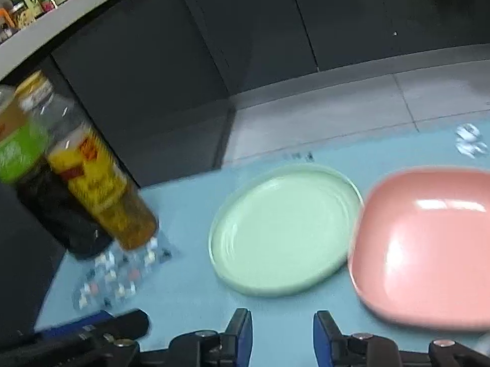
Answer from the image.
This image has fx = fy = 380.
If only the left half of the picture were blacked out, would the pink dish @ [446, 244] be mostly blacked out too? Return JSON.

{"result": "no"}

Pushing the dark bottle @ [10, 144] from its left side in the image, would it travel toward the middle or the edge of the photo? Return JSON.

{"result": "the middle"}

